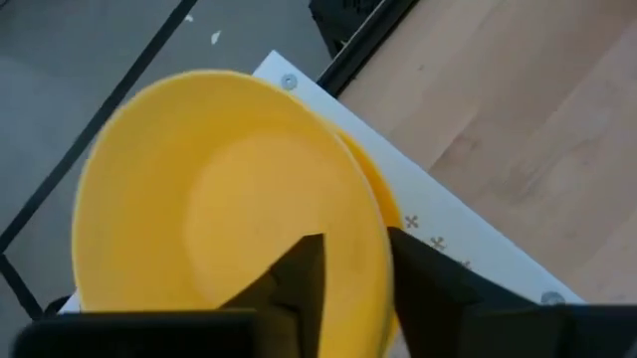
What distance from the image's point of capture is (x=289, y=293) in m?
0.06

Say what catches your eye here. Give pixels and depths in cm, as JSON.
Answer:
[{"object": "yellow bowl", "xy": [215, 194], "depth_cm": 15.1}]

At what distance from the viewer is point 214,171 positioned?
0.15 m

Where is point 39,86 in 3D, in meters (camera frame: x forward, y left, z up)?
(1.565, 1.384, 0.474)

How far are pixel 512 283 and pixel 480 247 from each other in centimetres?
2.1

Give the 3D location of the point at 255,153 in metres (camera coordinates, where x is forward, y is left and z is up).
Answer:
(0.141, 0.029, 0.013)

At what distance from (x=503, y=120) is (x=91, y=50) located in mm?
1844

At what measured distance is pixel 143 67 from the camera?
56.11 inches

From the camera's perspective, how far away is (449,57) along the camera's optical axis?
29.8cm

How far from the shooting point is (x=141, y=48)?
4.718 feet

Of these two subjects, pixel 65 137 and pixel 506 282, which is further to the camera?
pixel 65 137

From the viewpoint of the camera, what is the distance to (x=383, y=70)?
0.31 m

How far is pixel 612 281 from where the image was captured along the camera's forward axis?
25.1 centimetres

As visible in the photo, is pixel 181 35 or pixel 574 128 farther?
pixel 181 35

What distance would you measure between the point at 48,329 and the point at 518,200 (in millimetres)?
308

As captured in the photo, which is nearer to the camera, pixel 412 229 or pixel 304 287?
pixel 304 287

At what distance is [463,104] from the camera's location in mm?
290

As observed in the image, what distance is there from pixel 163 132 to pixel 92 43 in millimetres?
1837
